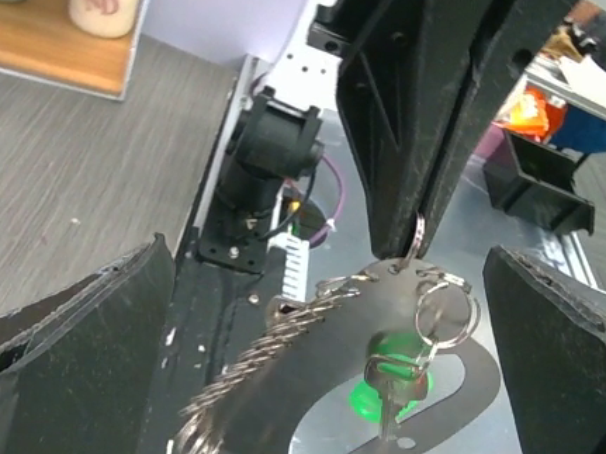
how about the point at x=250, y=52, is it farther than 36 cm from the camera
Yes.
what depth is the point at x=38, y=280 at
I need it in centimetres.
48.2
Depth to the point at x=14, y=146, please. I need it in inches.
22.1
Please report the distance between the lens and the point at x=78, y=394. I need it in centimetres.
9.9
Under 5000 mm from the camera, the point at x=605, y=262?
Yes.
